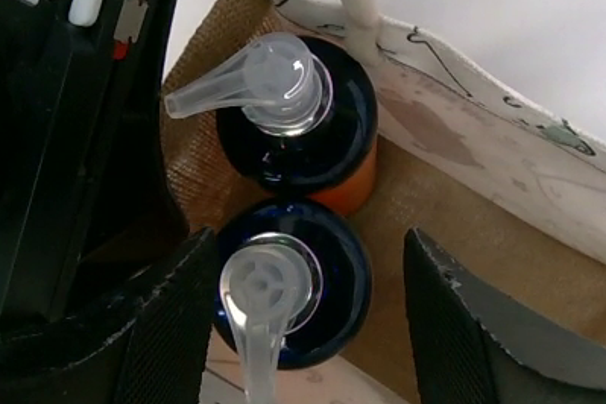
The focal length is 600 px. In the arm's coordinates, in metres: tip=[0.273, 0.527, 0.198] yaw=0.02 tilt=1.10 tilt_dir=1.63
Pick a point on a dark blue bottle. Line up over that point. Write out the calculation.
Dark blue bottle: pixel (295, 283)
Spot straight below the gripper: (313, 245)
Gap right in the image: about -0.003 m
Gap up in the image: about -0.011 m
Image right, in the arm's axes = (cos(yaw), sin(yaw)) = (cos(0.02), sin(0.02)) = (1.000, 0.020)
Image up, in the arm's axes = (-sin(yaw), cos(yaw)) = (-0.020, 1.000)
Move = gap right * image right + gap up * image up = -0.003 * (1.000, 0.020) + (-0.011) * (-0.020, 1.000) = (-0.003, -0.011) m
Target = tip + move = (0.273, 0.527) + (-0.003, -0.011) = (0.270, 0.516) m
Length of the move = sqrt((-0.003)^2 + (-0.011)^2) = 0.011 m
Lined up already (within 0.02 m)? 0.011 < 0.02, so yes
